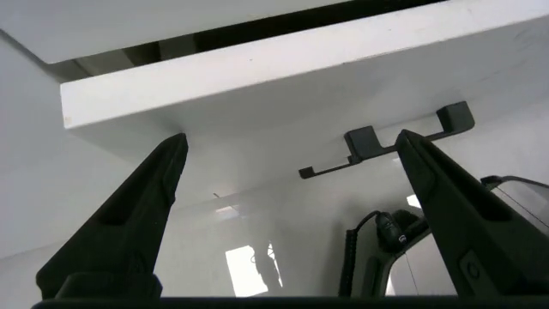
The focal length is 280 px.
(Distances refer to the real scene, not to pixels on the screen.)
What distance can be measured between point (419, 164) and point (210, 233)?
1.774 ft

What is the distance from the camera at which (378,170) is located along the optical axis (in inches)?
25.19

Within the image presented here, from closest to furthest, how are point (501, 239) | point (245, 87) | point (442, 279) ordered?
1. point (501, 239)
2. point (245, 87)
3. point (442, 279)

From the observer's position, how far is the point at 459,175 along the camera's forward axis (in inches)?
3.91

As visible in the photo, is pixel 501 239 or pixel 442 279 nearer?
pixel 501 239

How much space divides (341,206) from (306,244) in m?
0.11

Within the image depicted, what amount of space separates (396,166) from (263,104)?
0.59m

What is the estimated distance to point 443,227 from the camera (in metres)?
0.10

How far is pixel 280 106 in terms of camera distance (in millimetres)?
137

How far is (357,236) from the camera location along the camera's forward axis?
1.778 ft

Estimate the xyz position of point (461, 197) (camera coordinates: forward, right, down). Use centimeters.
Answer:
(9.0, 6.0, 1.3)

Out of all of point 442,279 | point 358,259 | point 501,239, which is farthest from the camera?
point 358,259

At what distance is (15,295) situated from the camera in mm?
544

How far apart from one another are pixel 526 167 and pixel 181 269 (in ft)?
2.63

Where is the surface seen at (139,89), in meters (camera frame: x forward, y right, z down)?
(0.107, -0.051, -0.026)

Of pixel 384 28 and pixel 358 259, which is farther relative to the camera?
pixel 358 259

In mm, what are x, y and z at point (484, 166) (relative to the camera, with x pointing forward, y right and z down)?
(636, 477, 20)

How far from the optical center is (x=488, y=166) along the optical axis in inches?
25.08

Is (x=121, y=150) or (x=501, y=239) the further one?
(x=121, y=150)

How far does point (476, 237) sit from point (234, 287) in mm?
577

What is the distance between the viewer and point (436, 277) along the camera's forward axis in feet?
1.27

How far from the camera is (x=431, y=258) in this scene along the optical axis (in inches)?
15.39
